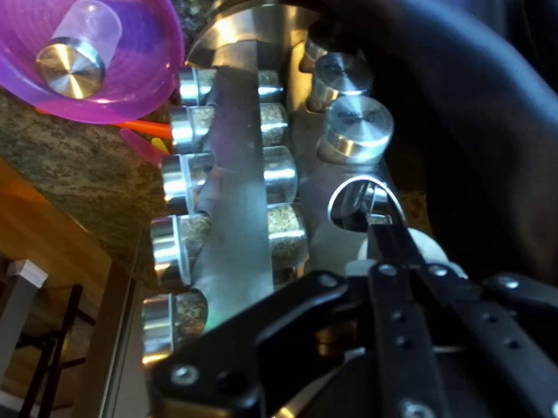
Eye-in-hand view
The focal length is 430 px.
**Estimate the distance between the camera and pixel x=59, y=150. [cm]**
Looks like 49.9 centimetres.

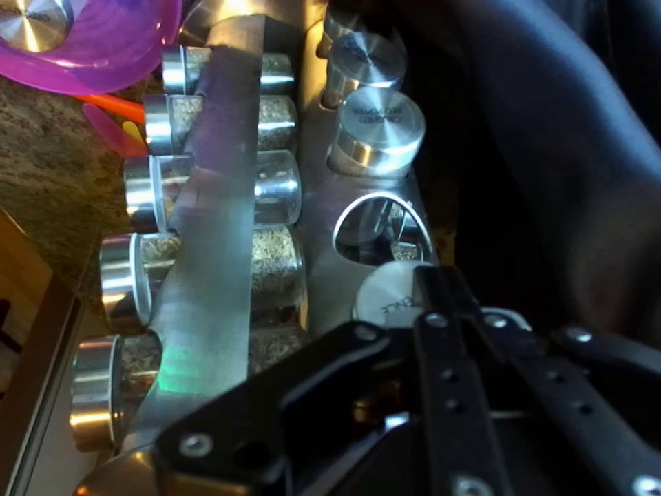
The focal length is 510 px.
**Estimate the distance between the camera and pixel x=82, y=258. [cm]**
Looks like 58.0 centimetres.

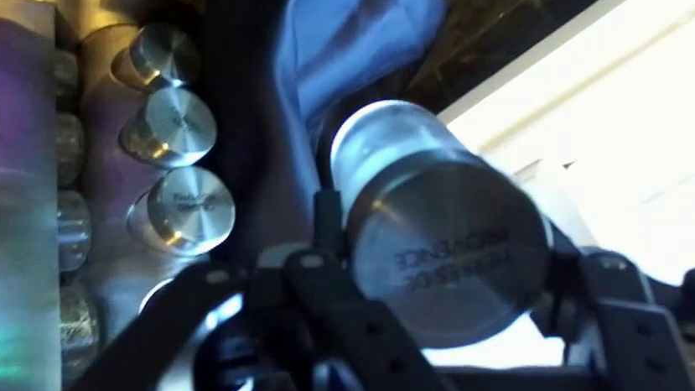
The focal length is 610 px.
**Estimate the distance between the camera and pixel x=260, y=211. [cm]**
Looks like 38.1 centimetres.

